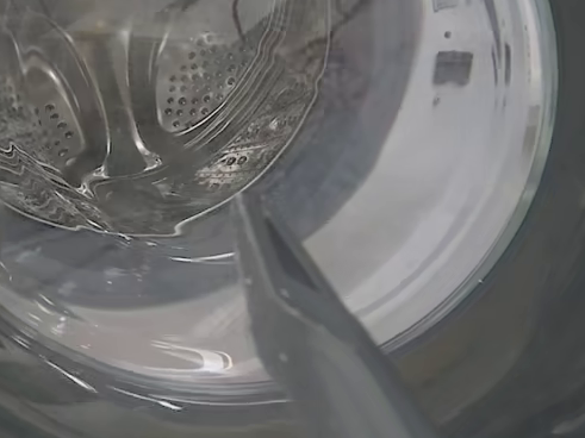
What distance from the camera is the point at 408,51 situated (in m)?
0.405

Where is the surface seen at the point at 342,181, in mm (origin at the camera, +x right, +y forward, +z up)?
(33, 439, 27)

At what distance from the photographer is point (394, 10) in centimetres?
38.9

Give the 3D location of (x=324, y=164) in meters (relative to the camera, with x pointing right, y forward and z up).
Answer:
(0.021, 0.434, 0.039)

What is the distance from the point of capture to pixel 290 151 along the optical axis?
16.94 inches

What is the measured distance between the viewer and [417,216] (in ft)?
1.535

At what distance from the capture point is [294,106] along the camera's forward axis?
16.38 inches

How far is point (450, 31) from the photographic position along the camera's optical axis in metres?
0.405

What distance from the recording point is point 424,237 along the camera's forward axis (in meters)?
0.472

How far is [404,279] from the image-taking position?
18.76 inches

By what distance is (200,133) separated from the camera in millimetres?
407
